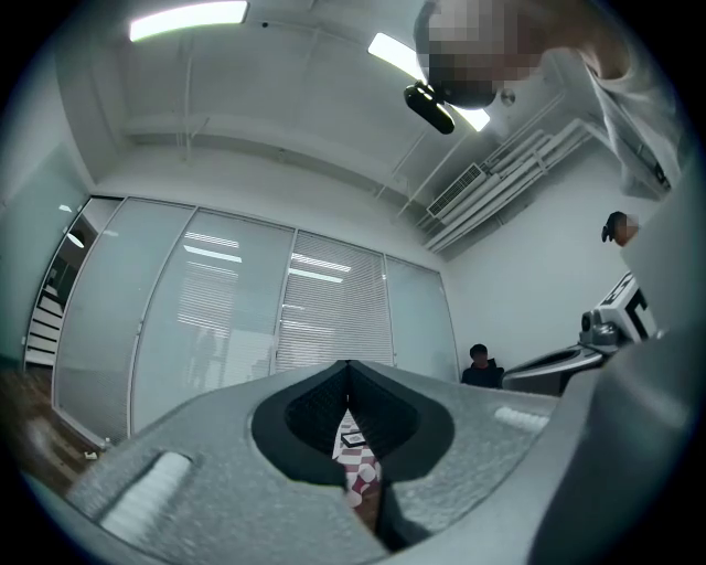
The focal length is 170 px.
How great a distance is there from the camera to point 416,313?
1.923 meters

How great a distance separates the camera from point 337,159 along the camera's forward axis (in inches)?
74.48

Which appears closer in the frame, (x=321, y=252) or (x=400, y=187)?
(x=321, y=252)

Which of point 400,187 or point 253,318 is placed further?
point 400,187

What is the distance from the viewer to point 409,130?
5.353 ft

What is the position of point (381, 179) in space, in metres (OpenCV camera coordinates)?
(0.405, -1.463, 2.165)

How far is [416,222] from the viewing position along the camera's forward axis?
2.855m

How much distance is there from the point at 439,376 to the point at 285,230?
7.940 feet

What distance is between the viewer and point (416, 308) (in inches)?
77.37

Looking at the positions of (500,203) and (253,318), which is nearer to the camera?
(253,318)

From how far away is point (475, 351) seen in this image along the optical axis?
64.39 inches

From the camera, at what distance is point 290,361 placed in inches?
45.86

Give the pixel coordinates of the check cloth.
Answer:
(359,471)

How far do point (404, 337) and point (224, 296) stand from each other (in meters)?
1.745

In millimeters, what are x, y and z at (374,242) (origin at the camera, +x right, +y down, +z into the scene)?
(280, -503, 2122)

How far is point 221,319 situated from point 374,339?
4.375 feet

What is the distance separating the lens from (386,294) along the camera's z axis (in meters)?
1.857

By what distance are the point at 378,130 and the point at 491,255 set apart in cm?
231.2
